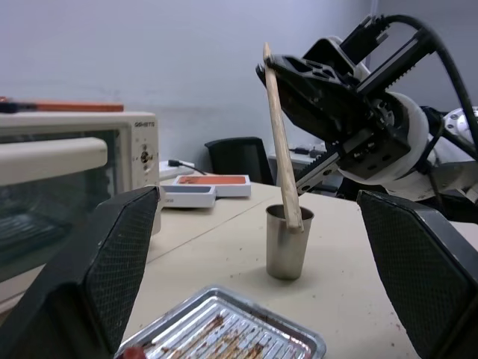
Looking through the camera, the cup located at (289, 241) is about thirty-six centimetres away.
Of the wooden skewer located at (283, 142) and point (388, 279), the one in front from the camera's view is point (388, 279).
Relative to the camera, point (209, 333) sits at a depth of twenty-seven centimetres.
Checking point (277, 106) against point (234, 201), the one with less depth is point (277, 106).
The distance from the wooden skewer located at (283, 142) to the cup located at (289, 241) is twenty-four centimetres.
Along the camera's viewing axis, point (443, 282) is six centimetres out.
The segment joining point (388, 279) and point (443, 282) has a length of two centimetres.
